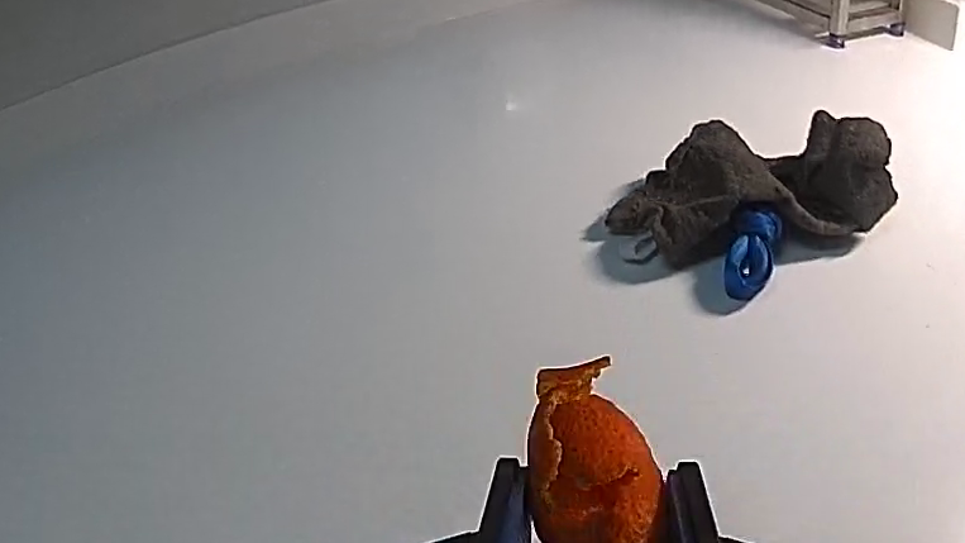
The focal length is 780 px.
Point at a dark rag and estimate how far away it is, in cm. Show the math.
Position in the image: (832, 193)
Edges: (613, 208), (888, 160)
Span in pixels = √((888 - 613)² + (208 - 160)²) = 279 px
Real span ≈ 12.2 cm
Depth = focal length · real span / span in pixels = 780 · 12.2 / 279 = 34.1 cm
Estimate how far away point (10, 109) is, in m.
0.454
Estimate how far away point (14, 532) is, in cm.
21.3
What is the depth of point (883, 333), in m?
0.287
